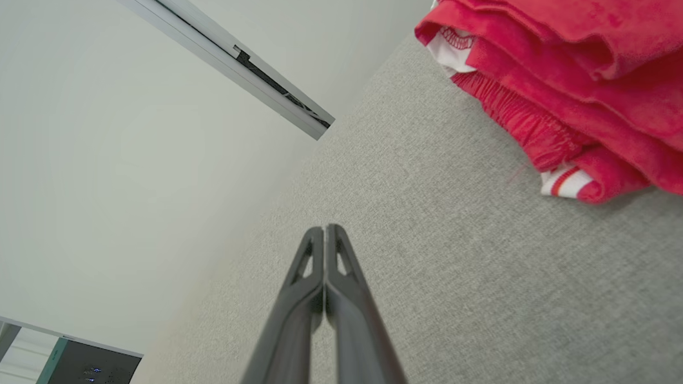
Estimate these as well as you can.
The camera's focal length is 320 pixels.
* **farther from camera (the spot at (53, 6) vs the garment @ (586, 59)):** spot at (53, 6)
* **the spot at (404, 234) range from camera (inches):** 7.9
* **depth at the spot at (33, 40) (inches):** 20.6
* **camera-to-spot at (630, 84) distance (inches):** 4.5
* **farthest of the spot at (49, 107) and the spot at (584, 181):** spot at (49, 107)
